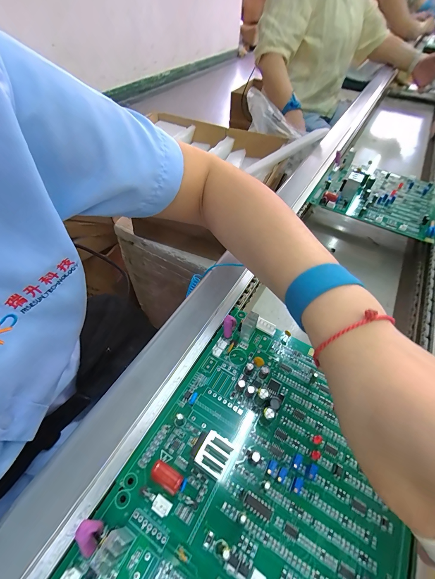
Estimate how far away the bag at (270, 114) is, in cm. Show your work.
Edges: (249, 89), (296, 139)
Physical size ≈ 20.2 cm
Apparent size = √((296 − 249)² + (139 − 89)²) = 69 px
Focal length ≈ 260 px
Distance = focal length × physical size / apparent size = 260 × 20.2 / 69 = 76.1 cm
